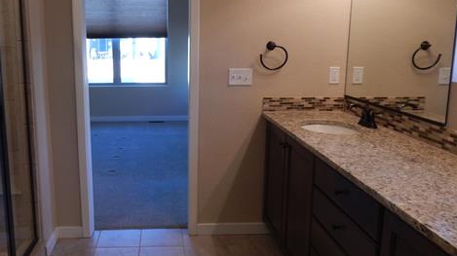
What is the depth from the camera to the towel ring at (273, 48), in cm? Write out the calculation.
Edge pixels: (281, 45), (266, 70)
Physical size across the view ≈ 19.9 cm
Apparent size = sqrt((281 - 266)^2 + (70 - 45)^2) = 29 px
Focal length ≈ 410 px
Depth = focal length * physical size / apparent size = 410 * 19.9 / 29 = 281.3 cm
